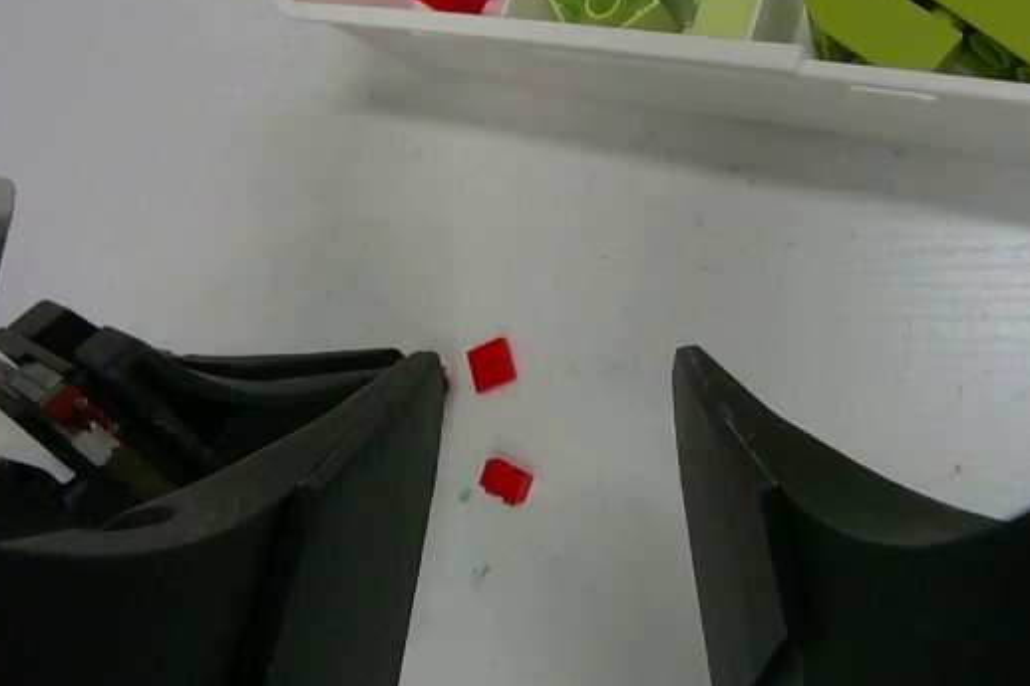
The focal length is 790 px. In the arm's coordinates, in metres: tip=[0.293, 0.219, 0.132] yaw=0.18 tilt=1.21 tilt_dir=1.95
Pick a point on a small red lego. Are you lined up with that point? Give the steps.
Small red lego: at (508, 482)
Going straight down, the gripper lands at: (735, 416)
Offset right in the picture ≈ -0.081 m
Offset up in the picture ≈ -0.018 m
Picture right, in the arm's axes = (cos(yaw), sin(yaw)) = (cos(0.18), sin(0.18)) = (0.984, 0.179)
Picture up, in the arm's axes = (-sin(yaw), cos(yaw)) = (-0.179, 0.984)
Move = offset right × picture right + offset up × picture up = -0.081 × (0.984, 0.179) + (-0.018) × (-0.179, 0.984) = (-0.076, -0.032) m
Goal = tip + move = (0.293, 0.219) + (-0.076, -0.032) = (0.217, 0.187) m
Length of the move = √((-0.076)² + (-0.032)²) = 0.082 m
Lined up (within 0.02 m)? 0.082 ≥ 0.02, so no
